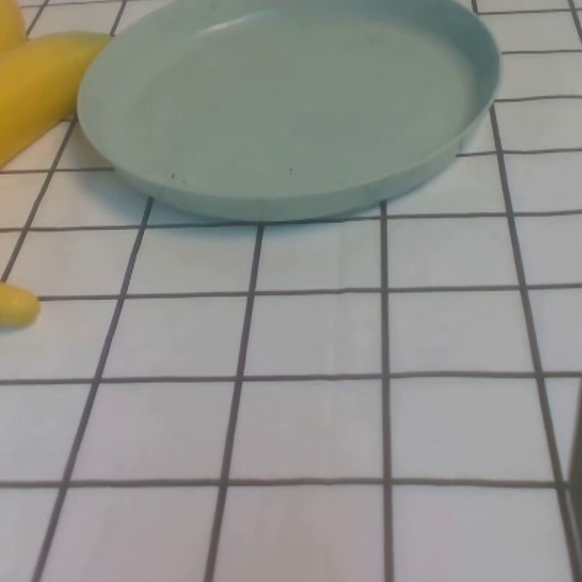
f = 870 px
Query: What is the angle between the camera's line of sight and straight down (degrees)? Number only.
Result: 46
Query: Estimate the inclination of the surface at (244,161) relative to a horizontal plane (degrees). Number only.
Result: 0
